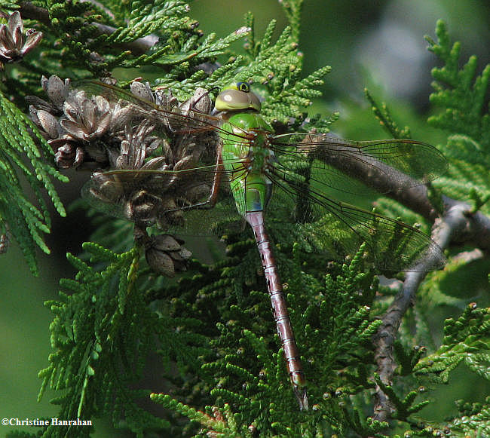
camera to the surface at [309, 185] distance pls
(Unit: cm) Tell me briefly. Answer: The depth of the surface at [309, 185] is 17.7 cm.
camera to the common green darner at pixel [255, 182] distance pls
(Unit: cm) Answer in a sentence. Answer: The depth of the common green darner at pixel [255, 182] is 17.0 cm.
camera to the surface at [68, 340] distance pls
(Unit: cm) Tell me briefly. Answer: The depth of the surface at [68, 340] is 14.7 cm.
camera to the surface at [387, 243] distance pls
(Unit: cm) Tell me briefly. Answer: The depth of the surface at [387, 243] is 17.2 cm.
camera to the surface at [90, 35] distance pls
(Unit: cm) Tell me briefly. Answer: The depth of the surface at [90, 35] is 16.2 cm.
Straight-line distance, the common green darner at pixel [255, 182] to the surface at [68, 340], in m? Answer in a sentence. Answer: The actual distance between the common green darner at pixel [255, 182] and the surface at [68, 340] is close to 0.054 m.
